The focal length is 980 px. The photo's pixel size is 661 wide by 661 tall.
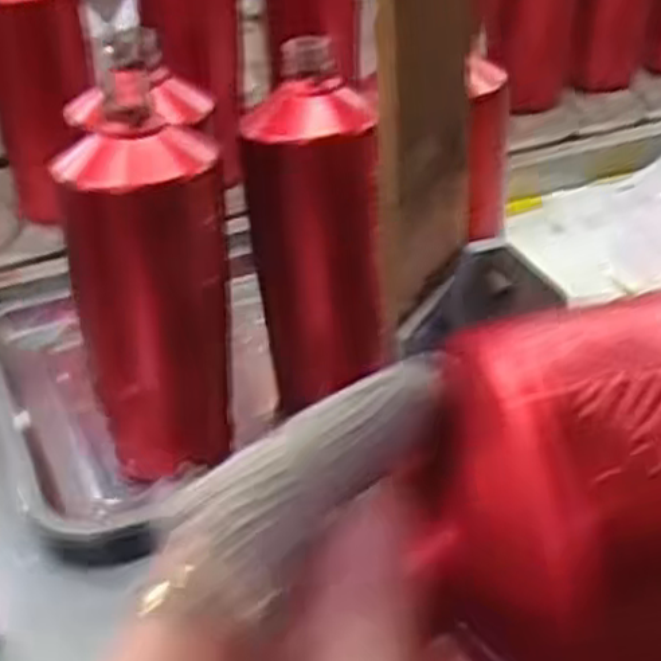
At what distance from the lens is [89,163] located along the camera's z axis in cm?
44.9

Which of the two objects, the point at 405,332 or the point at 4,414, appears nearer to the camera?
the point at 405,332

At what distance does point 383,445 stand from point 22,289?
55.0 cm

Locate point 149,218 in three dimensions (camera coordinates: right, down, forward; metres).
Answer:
(-0.085, -0.053, 0.457)

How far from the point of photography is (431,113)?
1.942 ft

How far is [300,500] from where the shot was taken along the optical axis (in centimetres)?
16.7

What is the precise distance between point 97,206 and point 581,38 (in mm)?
684

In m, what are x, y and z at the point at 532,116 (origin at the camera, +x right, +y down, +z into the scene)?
(0.193, -0.204, 0.947)

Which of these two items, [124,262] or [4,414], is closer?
[124,262]

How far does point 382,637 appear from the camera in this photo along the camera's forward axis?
163 millimetres

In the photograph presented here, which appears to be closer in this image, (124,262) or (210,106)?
(124,262)

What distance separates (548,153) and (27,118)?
45.1 cm

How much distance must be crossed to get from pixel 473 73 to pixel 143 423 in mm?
256

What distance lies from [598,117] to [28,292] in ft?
1.81

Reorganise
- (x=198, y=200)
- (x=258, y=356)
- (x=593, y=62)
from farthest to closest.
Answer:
(x=593, y=62)
(x=258, y=356)
(x=198, y=200)

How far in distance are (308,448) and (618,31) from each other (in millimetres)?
928

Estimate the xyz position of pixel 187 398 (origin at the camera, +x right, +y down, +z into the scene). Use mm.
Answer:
(-76, 36, 517)

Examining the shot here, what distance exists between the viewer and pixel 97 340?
0.49 m

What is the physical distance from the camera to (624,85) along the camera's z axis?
1.04 meters

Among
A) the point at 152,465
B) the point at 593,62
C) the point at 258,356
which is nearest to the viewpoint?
the point at 152,465

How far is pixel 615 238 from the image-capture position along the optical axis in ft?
2.74

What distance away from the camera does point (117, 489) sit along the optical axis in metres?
0.55

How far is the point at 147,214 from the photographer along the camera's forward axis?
0.46m
